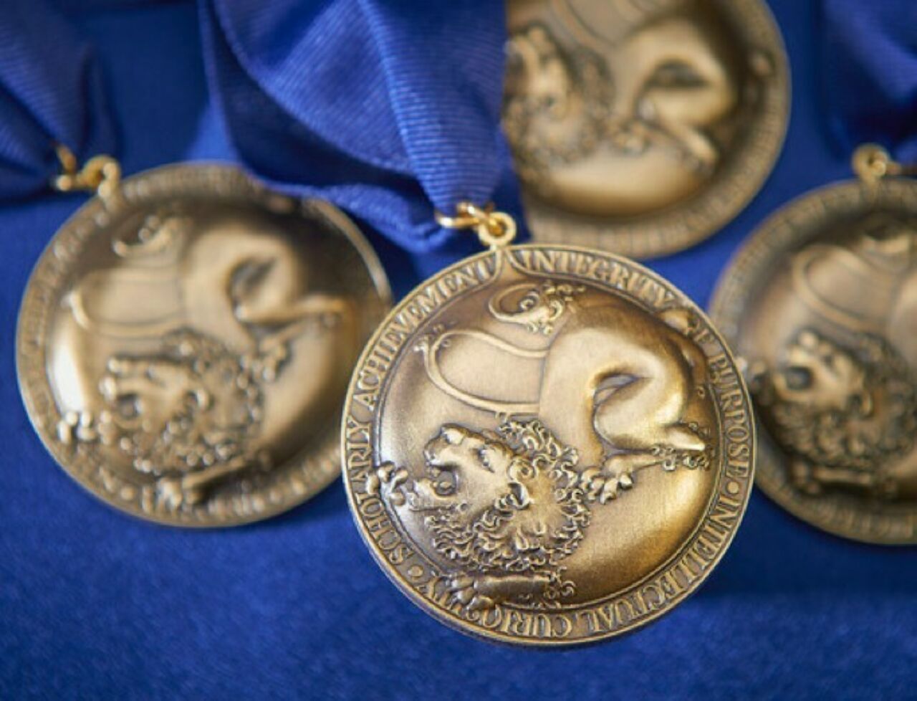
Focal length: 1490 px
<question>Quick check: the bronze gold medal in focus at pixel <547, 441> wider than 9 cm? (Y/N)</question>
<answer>N</answer>
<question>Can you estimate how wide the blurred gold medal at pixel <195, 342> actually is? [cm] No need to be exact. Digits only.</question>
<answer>7</answer>
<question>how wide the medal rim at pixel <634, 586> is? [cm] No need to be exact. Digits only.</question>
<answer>7</answer>
